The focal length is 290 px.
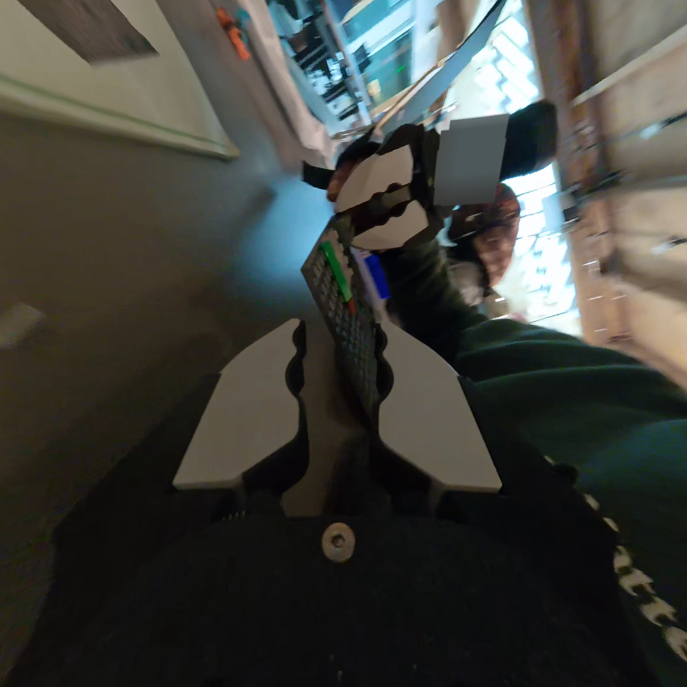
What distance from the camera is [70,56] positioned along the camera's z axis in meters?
0.138

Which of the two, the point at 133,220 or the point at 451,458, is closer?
the point at 451,458

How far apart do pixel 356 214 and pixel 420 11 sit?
6.829 metres

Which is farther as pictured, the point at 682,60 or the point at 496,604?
the point at 682,60

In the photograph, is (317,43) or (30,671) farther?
(317,43)

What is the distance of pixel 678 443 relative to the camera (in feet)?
0.661

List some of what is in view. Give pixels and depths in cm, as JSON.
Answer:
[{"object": "dark green sleeve", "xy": [557, 371], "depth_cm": 27.8}, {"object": "baseplate", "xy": [351, 345], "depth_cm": 14.7}]

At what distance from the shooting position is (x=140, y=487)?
60mm

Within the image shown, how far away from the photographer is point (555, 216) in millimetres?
4263

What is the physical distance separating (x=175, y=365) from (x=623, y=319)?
6.290 m

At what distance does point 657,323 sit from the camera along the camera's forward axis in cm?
386.9

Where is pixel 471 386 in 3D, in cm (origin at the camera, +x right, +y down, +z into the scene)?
(4.0, 1.3, 9.0)

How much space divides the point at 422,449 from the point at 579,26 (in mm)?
5639

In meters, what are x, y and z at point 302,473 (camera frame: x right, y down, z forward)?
(-0.011, 0.035, 0.077)

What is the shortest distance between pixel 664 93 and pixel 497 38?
9.152 feet

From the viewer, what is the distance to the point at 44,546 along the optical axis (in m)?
0.084

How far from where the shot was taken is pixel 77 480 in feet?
0.311

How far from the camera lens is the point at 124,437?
111 millimetres
